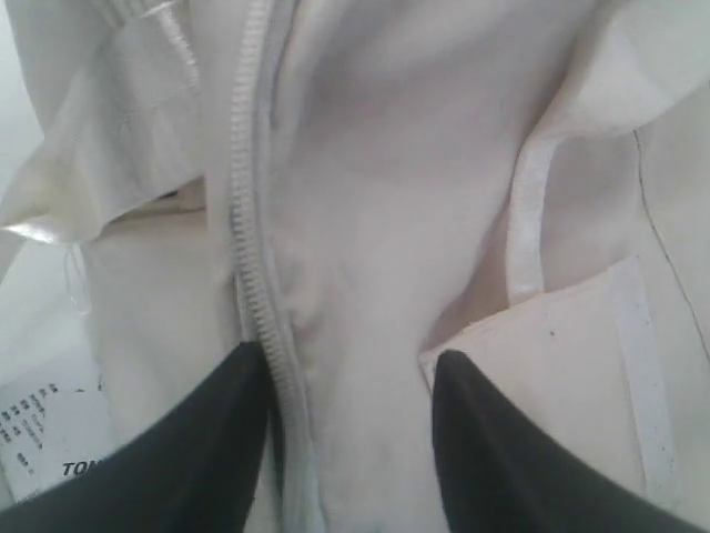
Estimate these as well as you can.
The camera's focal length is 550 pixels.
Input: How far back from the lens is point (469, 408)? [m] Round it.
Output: 0.09
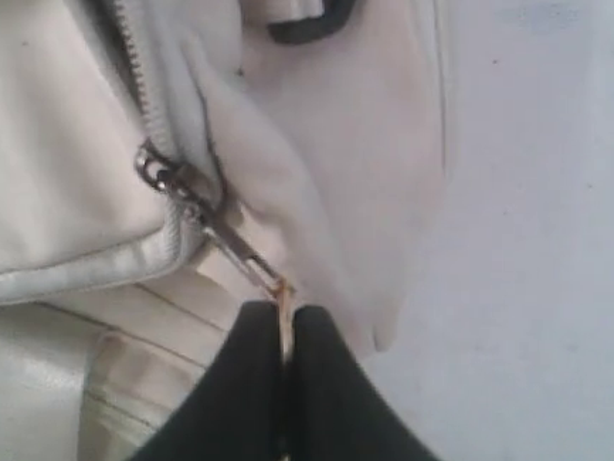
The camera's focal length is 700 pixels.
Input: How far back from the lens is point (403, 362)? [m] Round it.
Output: 0.29
